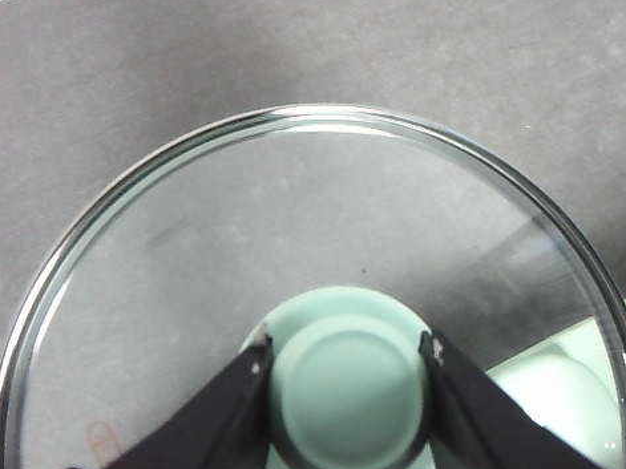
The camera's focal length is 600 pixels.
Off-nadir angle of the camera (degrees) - 17°
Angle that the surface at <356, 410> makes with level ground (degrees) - 4°
